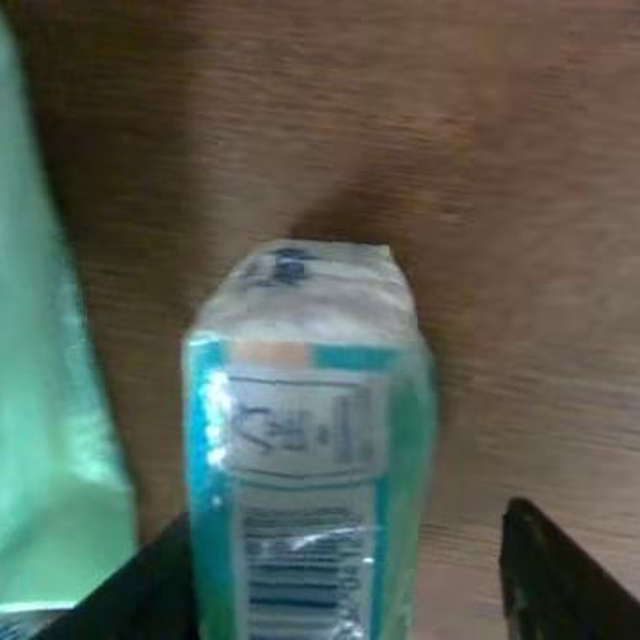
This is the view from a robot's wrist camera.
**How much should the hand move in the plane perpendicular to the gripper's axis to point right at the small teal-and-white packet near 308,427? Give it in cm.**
Left by 0.5 centimeters; up by 3.3 centimeters.

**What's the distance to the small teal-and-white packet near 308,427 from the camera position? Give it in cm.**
6.6 centimeters.

